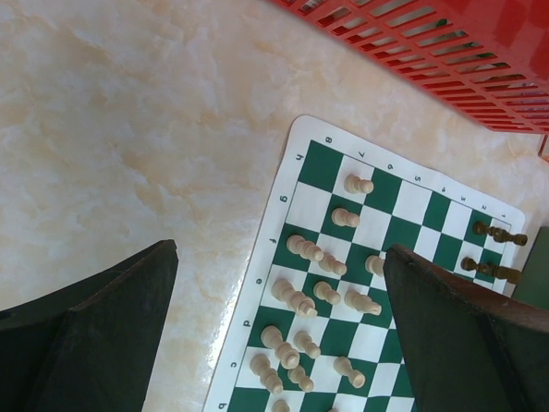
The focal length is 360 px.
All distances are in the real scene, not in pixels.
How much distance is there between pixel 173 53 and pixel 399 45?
16.7cm

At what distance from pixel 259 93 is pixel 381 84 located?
0.122 m

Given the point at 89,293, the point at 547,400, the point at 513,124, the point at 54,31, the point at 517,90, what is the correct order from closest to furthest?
the point at 547,400
the point at 89,293
the point at 54,31
the point at 517,90
the point at 513,124

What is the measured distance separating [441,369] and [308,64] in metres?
0.263

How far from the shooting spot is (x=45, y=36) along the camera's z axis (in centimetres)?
22.7

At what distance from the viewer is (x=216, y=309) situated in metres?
0.295

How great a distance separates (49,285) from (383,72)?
323 millimetres

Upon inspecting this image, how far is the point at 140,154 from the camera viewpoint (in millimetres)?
258

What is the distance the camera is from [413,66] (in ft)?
0.995

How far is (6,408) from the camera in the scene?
0.209ft

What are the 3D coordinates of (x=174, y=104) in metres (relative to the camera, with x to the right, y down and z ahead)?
(-0.073, -0.074, 0.263)

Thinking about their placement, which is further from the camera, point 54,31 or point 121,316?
point 54,31

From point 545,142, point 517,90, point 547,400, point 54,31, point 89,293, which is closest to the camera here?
point 547,400

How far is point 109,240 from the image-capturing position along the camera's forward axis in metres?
0.257

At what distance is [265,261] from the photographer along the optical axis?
307 millimetres

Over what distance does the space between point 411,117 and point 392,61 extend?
6.8cm

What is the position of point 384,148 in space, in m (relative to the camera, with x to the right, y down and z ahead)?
(0.104, -0.055, 0.342)

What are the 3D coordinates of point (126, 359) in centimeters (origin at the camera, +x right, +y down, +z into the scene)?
(-4.3, 4.5, 10.4)

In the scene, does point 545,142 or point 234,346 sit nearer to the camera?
point 234,346

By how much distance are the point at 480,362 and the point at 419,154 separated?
313 millimetres

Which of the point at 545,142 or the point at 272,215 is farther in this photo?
the point at 545,142

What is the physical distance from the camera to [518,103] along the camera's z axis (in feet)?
0.972

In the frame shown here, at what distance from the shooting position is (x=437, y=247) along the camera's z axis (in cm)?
38.6
